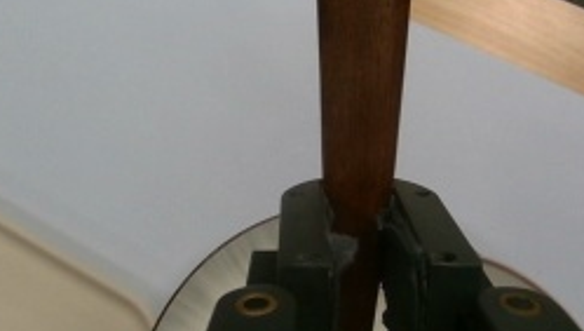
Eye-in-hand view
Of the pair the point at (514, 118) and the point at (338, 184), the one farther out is the point at (514, 118).
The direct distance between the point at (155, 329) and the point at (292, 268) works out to 15.8 centimetres.
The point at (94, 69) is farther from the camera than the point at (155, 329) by 9.8 centimetres.
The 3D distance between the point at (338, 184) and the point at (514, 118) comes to 24.5 centimetres.
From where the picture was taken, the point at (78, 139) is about 29.0 centimetres away.
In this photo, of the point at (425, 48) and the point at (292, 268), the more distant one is the point at (425, 48).
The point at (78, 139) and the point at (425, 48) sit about 21.6 centimetres from each other.
